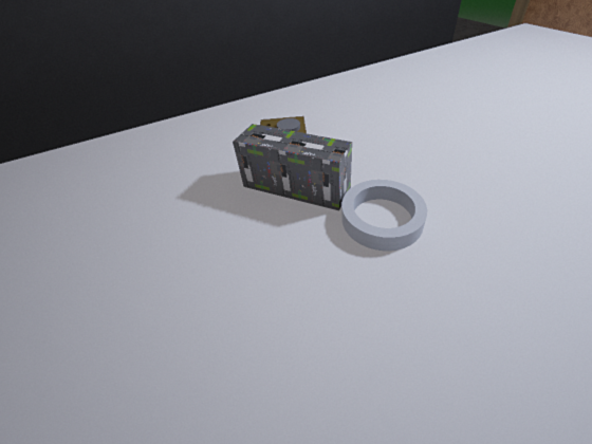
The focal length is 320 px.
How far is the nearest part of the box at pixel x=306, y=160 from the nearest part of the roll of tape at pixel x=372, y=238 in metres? 0.005m
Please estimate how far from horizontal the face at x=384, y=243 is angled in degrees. 90°
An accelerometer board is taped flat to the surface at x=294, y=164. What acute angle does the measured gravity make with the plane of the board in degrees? 0°
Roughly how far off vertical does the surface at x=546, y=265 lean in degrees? 90°
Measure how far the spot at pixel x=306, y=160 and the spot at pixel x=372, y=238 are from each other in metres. 0.122m
